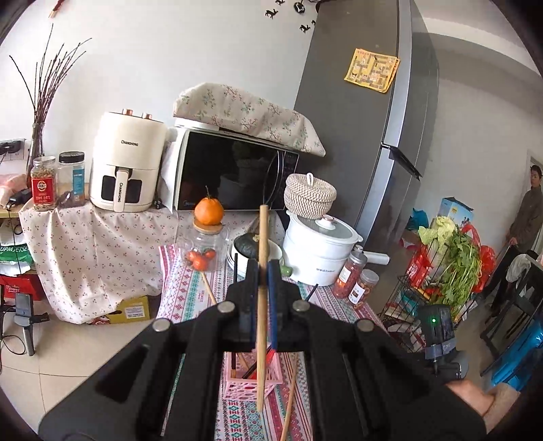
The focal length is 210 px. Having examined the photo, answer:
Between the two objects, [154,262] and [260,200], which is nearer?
[154,262]

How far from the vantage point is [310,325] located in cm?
6.7

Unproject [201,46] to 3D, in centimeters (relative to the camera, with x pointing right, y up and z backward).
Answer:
(-25.8, 70.9, -65.3)

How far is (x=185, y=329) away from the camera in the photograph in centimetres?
6.6

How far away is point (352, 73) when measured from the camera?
72.5 cm

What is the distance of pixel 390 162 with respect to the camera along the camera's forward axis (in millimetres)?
660

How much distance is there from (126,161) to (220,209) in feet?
1.010

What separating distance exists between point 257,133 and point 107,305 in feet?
2.391

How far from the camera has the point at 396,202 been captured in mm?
860

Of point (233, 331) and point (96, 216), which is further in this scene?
point (96, 216)

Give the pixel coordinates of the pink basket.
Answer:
(253, 377)

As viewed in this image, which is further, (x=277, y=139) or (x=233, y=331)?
(x=277, y=139)

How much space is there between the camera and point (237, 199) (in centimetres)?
72.1

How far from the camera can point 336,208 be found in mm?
859

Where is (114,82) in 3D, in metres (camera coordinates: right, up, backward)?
(-0.561, 0.498, -0.527)

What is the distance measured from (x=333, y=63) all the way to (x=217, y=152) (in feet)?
2.538

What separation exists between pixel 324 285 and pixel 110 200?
0.697 metres

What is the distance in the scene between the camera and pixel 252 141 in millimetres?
649
